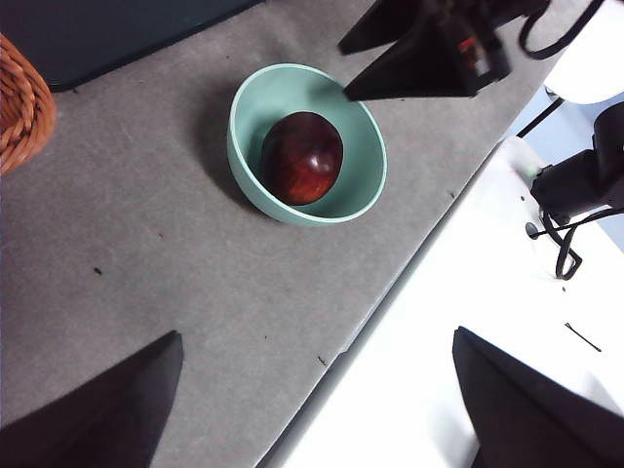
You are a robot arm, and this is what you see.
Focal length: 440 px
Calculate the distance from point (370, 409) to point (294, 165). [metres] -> 0.184 metres
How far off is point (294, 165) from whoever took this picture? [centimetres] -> 29.6 centimetres
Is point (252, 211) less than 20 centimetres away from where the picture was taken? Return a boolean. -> False
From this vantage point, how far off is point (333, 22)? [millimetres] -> 435 millimetres
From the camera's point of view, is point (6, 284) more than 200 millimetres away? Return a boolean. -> True
